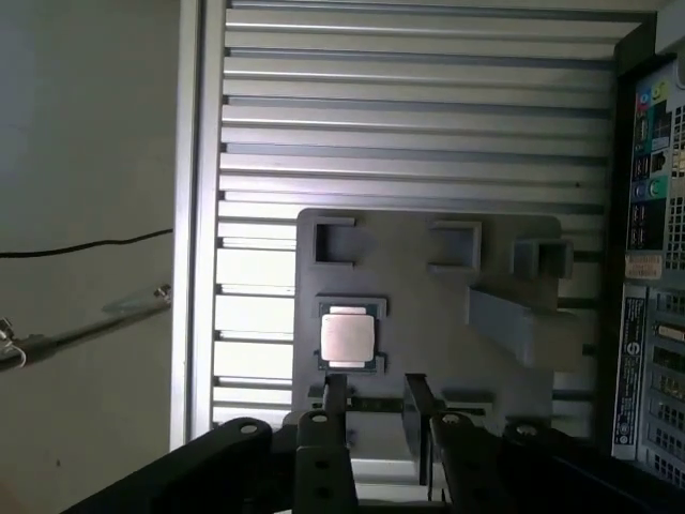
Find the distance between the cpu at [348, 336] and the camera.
335 mm

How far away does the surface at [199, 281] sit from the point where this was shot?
360 mm

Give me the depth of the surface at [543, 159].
349 mm

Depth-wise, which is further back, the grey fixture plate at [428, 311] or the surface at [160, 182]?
The surface at [160, 182]

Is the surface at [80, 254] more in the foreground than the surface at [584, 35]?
No

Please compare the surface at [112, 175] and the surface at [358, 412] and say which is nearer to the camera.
The surface at [358, 412]

